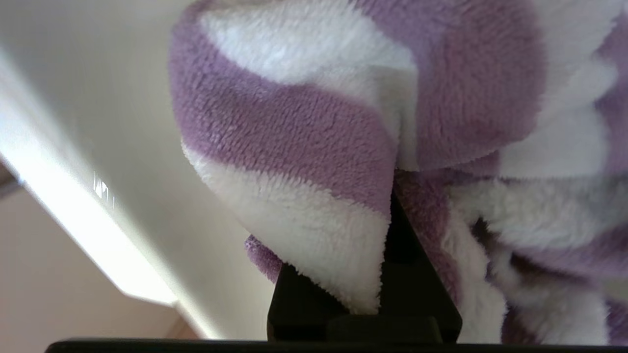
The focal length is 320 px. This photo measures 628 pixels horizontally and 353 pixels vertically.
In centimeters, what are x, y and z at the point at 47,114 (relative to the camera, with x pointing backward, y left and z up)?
(-11.7, 9.9, 2.5)

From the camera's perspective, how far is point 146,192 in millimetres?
139

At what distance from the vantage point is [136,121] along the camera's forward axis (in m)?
0.135

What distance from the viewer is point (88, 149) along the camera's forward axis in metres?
0.125

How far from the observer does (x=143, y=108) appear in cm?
13.5

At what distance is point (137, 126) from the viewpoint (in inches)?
5.32

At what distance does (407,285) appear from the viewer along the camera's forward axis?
77mm

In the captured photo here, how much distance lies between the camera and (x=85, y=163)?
0.125 metres

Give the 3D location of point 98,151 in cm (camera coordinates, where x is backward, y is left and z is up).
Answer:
(-12.7, 8.7, 1.2)

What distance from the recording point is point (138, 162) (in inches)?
5.37

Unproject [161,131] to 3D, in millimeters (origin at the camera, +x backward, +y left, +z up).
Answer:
(-140, 68, 22)

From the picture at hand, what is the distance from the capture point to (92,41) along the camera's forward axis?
0.122m

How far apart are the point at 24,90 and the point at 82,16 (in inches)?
1.36
